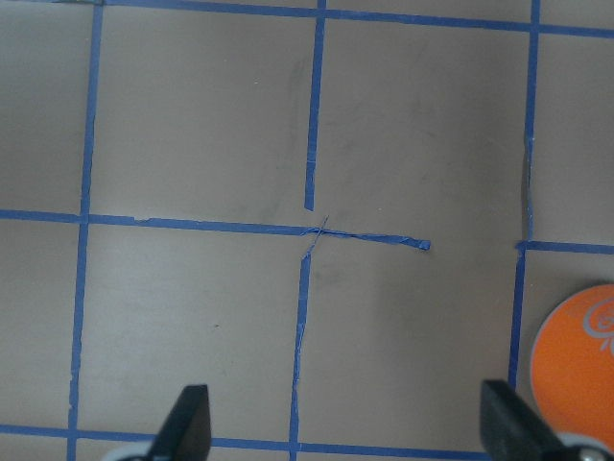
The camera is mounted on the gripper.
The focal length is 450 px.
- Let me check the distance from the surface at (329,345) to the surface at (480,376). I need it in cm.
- About 17.2 centimeters, straight-line.
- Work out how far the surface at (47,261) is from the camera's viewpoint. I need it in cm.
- That's 48.9 centimeters.
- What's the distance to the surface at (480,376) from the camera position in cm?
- I'd say 49.6 centimeters.
